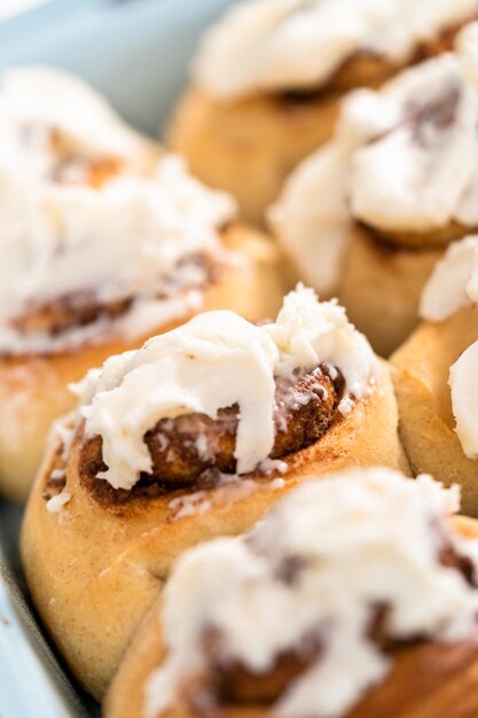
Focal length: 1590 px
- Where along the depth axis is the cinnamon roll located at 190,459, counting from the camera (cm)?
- The camera is 30.4 centimeters from the cinnamon roll located at 190,459.
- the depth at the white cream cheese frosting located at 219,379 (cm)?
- 30.5 centimeters from the camera.
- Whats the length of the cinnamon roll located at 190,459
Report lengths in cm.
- Roughly 8.1 centimeters at its longest.
